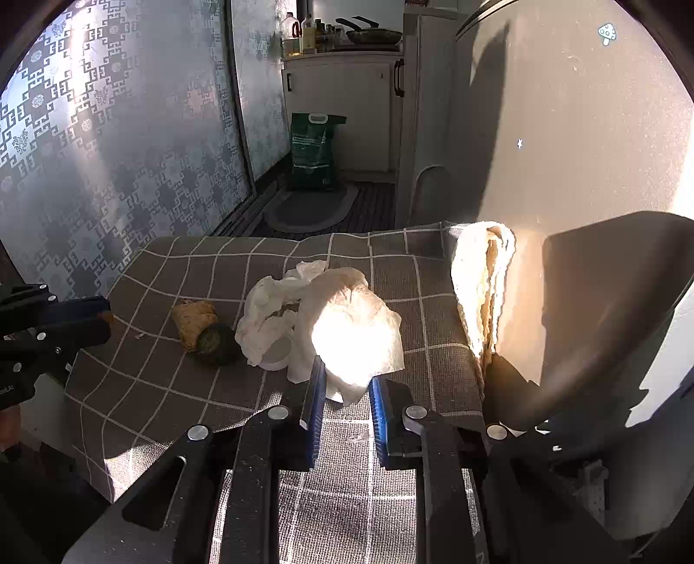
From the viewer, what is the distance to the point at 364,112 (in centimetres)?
107.9

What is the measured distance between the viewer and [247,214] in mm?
1017

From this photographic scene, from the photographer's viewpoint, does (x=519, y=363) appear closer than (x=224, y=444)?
No

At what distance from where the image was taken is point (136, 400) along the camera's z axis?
122 millimetres

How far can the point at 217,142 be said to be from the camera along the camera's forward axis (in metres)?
0.729

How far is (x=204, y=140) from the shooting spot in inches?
26.09

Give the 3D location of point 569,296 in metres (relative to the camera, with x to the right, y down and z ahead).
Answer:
(0.091, 0.002, 0.081)

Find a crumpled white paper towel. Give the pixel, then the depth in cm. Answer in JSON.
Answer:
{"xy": [356, 334], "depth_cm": 11.8}

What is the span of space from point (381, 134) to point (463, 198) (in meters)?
1.158

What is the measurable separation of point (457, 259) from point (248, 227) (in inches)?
40.36

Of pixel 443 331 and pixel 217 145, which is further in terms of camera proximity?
pixel 217 145

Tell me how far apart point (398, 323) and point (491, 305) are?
6.1cm

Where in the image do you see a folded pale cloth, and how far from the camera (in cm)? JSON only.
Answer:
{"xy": [484, 295], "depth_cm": 13.8}

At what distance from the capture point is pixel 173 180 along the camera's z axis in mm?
585

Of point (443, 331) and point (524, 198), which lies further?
point (443, 331)

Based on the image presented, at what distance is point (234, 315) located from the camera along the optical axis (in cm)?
18.4

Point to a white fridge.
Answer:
[564, 130]

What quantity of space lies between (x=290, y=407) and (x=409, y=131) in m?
0.475

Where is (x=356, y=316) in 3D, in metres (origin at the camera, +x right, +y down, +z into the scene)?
(0.004, 0.011, 0.119)

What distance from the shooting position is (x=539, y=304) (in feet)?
0.340
